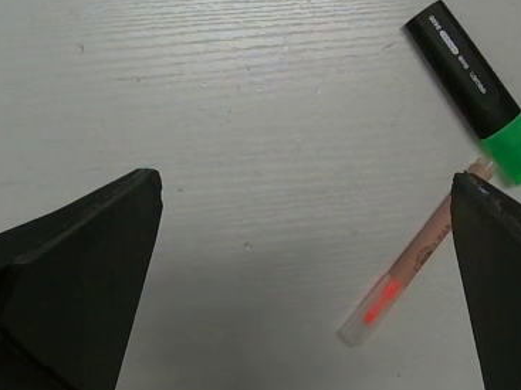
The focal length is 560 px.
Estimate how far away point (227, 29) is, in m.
0.28
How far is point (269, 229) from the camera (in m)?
0.28
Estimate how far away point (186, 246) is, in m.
0.27
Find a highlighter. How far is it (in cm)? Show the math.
Location: (498, 124)
Edges: (457, 107), (498, 80)
Apparent span = √((498 - 457)² + (107 - 80)²) = 49 px
True span ≈ 2.5 cm
Distance = focal length × true span / apparent span = 560 × 2.5 / 49 = 28.6 cm
